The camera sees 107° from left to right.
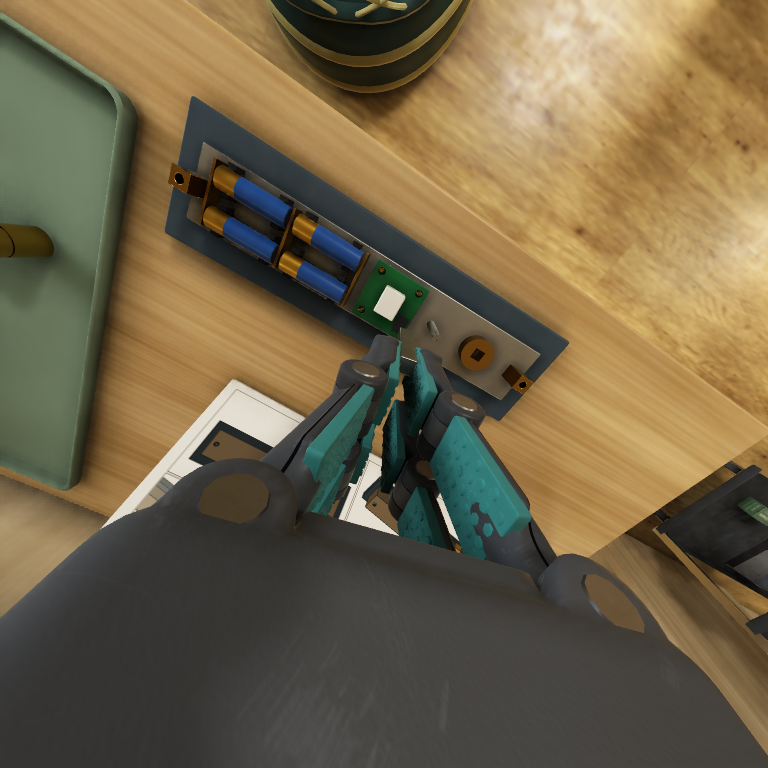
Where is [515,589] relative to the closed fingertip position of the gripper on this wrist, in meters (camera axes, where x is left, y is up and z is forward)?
(-0.016, -0.021, -0.087)

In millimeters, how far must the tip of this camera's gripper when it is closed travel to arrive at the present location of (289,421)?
183

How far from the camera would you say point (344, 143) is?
198 mm

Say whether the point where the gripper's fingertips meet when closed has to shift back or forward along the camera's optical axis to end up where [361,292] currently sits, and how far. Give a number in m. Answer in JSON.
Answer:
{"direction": "forward", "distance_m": 0.090}

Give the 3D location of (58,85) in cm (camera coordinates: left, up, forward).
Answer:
(22.2, 20.4, 19.1)

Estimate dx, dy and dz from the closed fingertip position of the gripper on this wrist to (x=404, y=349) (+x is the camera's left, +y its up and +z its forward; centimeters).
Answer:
(-0.6, 2.5, -0.1)

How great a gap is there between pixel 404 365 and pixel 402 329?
47 millimetres

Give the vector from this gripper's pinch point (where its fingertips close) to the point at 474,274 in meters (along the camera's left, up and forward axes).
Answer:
(-0.071, 0.099, 0.100)

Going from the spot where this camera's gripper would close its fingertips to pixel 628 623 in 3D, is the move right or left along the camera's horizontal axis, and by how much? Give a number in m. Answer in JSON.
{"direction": "right", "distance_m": 0.031}

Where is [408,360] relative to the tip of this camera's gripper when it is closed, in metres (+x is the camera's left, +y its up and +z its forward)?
(-0.007, 0.019, -0.010)

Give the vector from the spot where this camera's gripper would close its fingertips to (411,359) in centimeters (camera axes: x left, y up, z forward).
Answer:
(-0.9, 2.0, -1.0)

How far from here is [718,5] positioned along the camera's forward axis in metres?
0.68

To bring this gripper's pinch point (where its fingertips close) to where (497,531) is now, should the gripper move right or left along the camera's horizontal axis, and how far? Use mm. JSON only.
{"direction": "right", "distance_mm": 20}

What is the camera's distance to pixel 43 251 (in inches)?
9.03

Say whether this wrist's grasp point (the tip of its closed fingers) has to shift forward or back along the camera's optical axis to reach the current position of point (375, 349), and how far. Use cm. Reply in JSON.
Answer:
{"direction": "back", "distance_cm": 1.7}

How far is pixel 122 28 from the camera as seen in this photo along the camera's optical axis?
0.18 m

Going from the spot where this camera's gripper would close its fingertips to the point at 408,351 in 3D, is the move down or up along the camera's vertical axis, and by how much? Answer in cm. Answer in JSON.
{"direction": "up", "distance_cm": 2.4}

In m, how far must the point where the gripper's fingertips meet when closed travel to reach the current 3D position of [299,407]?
0.19
